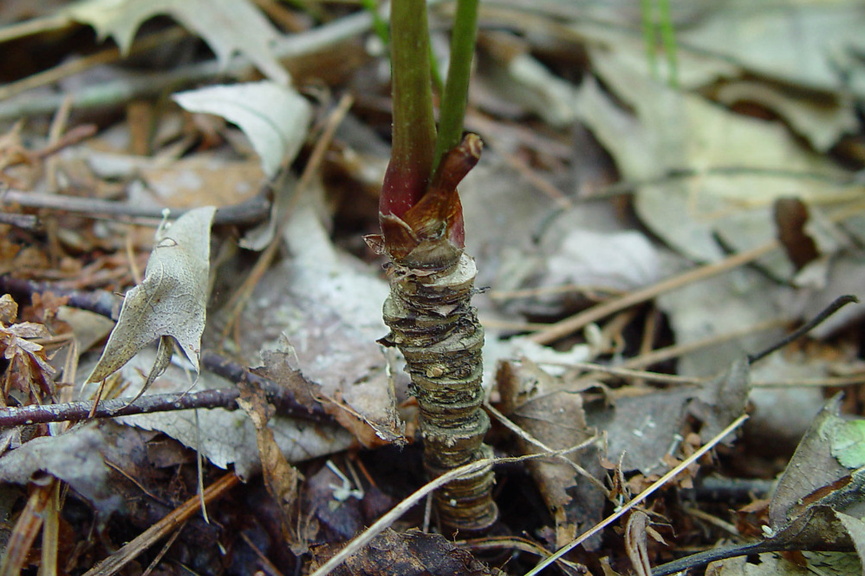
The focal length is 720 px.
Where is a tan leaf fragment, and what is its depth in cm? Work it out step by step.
Location: (164, 298)
Edge pixels: (100, 380), (209, 207)
Size in the image = sqrt((209 - 100)^2 + (380 - 207)^2) = 204 px
True size: about 2.4 cm
Depth = focal length * true size / size in the image = 720 * 2.4 / 204 = 8.5 cm
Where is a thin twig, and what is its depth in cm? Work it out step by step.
Location: (648, 294)
Edge pixels: (530, 339), (779, 244)
Size in the image = sqrt((779 - 530)^2 + (339 - 244)^2) = 267 px
True size: about 4.9 cm
Depth = focal length * true size / size in the image = 720 * 4.9 / 267 = 13.2 cm
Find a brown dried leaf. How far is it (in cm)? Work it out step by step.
Location: (408, 558)
Edge pixels: (315, 551), (503, 573)
Size in the image = sqrt((503 - 315)^2 + (573 - 551)^2) = 189 px
True size: about 2.1 cm
Depth = focal length * true size / size in the image = 720 * 2.1 / 189 = 8.0 cm
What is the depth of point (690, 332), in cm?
12.8
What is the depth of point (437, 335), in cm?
7.7
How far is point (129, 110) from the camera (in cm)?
14.9
